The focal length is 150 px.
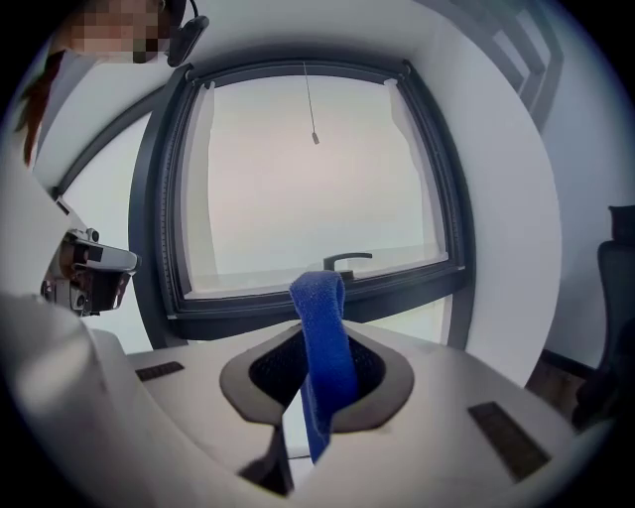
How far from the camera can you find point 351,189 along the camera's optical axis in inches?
15.24

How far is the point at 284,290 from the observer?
330mm

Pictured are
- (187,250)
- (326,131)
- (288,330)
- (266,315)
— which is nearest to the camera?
(288,330)

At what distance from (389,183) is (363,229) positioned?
168 millimetres

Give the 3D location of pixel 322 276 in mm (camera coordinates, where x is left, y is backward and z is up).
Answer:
(-2, -89, -16)

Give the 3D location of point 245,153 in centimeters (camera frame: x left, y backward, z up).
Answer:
(21.0, -35.2, 27.2)

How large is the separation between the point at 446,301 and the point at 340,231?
43.7 cm

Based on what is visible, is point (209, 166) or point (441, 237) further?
point (441, 237)

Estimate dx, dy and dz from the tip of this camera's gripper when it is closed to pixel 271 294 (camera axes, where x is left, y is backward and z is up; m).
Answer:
(0.102, -0.210, -0.046)

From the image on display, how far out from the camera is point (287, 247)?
373 millimetres

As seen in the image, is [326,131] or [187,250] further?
[326,131]

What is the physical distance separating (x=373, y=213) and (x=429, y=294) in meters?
0.271

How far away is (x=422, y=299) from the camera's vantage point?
34.5 cm

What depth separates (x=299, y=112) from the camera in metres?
0.363

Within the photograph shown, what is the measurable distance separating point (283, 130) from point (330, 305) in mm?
486

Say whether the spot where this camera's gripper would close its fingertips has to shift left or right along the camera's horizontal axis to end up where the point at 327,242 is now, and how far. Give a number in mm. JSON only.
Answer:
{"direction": "right", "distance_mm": 27}

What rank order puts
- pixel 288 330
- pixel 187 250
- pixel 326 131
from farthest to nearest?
1. pixel 326 131
2. pixel 187 250
3. pixel 288 330

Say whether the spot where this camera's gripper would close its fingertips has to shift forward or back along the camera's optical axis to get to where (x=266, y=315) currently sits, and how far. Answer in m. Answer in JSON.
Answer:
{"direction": "forward", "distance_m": 0.185}

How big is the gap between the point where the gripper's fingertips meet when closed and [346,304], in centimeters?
22.8

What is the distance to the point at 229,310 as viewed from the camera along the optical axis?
0.290 m

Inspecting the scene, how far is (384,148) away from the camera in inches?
15.58

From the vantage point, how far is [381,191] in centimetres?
39.7

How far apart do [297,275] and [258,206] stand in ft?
0.667

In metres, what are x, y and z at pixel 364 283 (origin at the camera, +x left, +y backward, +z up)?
(-0.104, -0.336, -0.078)

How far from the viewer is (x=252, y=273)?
0.364 m

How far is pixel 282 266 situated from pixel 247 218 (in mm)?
153
